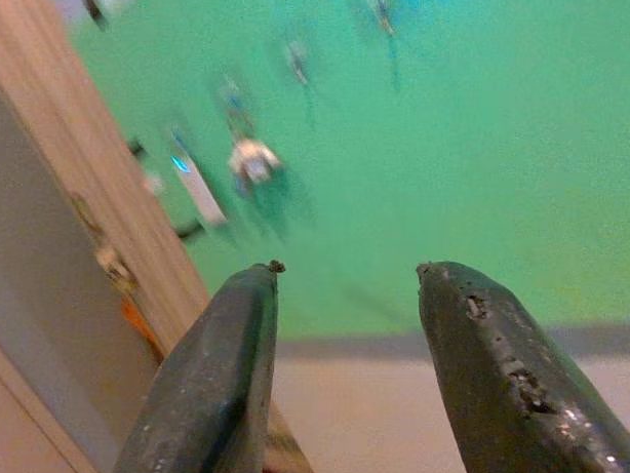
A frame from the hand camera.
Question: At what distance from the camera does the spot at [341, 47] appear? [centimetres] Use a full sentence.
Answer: Seen from the camera, the spot at [341, 47] lies at a depth of 34.6 cm.

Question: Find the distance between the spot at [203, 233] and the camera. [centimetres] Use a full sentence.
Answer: The distance between the lens and the spot at [203, 233] is 53.4 cm.

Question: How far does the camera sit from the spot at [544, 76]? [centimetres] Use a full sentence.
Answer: The spot at [544, 76] has a depth from the camera of 28.4 cm.

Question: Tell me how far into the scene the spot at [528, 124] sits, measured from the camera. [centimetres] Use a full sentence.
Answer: Looking through the camera, the spot at [528, 124] is about 30.1 cm away.

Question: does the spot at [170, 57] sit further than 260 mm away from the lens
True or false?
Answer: true

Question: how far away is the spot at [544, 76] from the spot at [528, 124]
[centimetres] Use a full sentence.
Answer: The direct distance between the spot at [528, 124] and the spot at [544, 76] works out to 3.4 cm.

